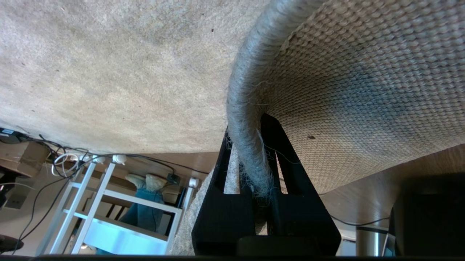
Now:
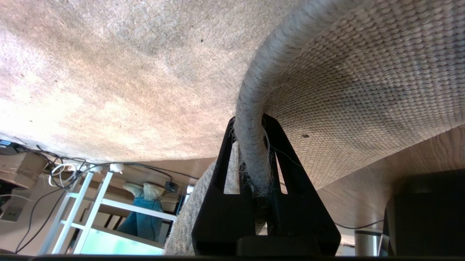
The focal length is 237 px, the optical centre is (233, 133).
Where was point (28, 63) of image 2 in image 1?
[28, 51]
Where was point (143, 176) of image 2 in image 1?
[145, 167]
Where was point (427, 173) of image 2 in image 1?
[439, 174]
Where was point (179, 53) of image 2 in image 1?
[187, 44]
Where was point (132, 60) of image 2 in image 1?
[137, 50]
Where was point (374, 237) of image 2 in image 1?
[376, 234]
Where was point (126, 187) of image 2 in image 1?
[128, 178]
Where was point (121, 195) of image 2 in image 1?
[124, 186]
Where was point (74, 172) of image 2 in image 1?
[77, 161]
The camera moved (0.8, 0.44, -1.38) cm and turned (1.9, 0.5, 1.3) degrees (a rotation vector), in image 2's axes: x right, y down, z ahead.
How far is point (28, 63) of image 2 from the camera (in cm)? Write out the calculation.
In image 1: (28, 51)
Lens distortion: small
With the camera's turn undone = (28, 51) rotated by (-1.9, -0.5, -1.3) degrees = (25, 64)
Shift in x = 25 - 28 = -3 px, too small to triangulate
Depth ~ 35.3 cm
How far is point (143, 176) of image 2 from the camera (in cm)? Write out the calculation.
In image 1: (145, 167)
Lens distortion: small
With the camera's turn undone = (145, 167) rotated by (-1.9, -0.5, -1.3) degrees = (143, 177)
Shift in y = 177 - 176 = 1 px, too small to triangulate
Depth ~ 118.8 cm
